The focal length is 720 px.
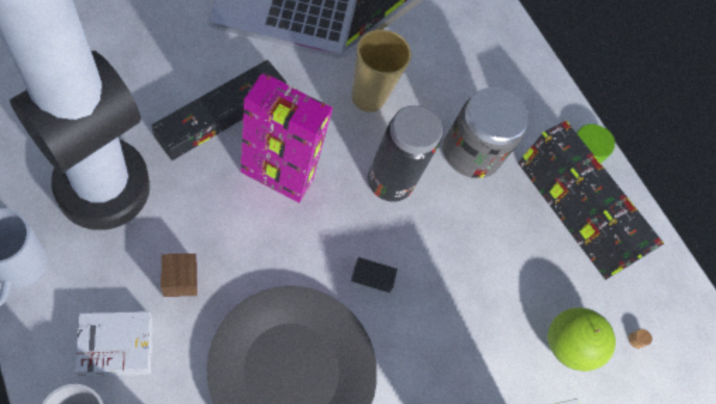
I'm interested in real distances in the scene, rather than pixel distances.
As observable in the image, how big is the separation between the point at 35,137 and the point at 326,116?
310mm

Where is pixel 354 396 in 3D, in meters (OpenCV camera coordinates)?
(-0.005, 0.227, 0.850)

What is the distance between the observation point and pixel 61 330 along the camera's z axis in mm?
831

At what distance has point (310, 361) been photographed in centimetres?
86.6

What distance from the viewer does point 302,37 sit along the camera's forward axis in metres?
1.047

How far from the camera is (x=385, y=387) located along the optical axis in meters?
0.874

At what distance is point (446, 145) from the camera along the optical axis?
100.2cm

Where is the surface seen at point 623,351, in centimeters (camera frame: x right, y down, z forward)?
(33.0, 18.7, 94.7)

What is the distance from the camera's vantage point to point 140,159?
0.899 metres

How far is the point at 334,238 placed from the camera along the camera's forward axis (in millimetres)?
940

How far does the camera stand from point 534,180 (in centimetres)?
101.7
